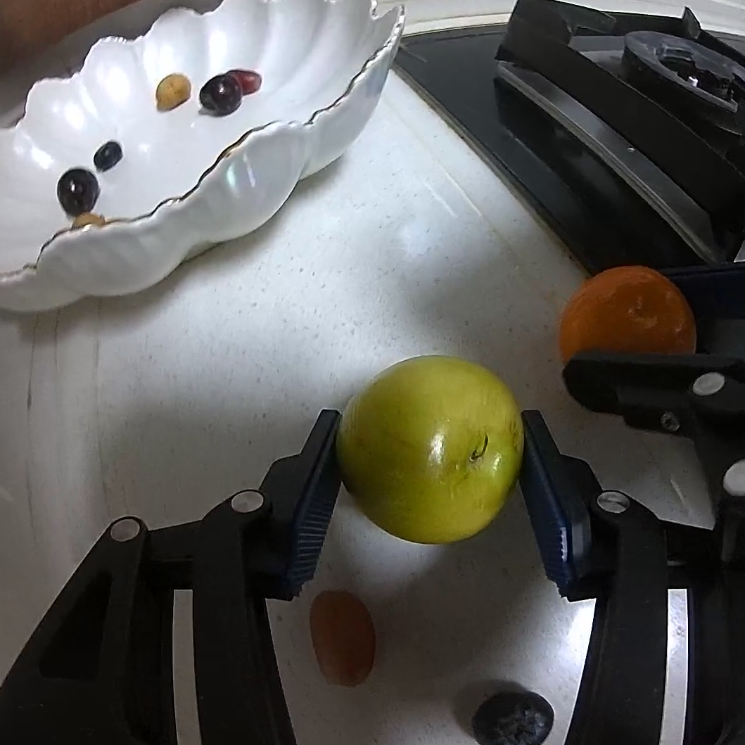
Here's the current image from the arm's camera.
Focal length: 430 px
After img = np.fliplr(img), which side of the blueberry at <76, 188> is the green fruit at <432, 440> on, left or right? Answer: left
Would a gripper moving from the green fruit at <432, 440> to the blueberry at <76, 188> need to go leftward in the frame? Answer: yes
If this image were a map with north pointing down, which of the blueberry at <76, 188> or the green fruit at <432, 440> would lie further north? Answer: the green fruit
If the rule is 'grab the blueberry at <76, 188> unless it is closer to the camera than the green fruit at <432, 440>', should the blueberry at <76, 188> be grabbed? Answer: yes
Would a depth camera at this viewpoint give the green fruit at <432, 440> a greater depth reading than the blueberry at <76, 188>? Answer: no
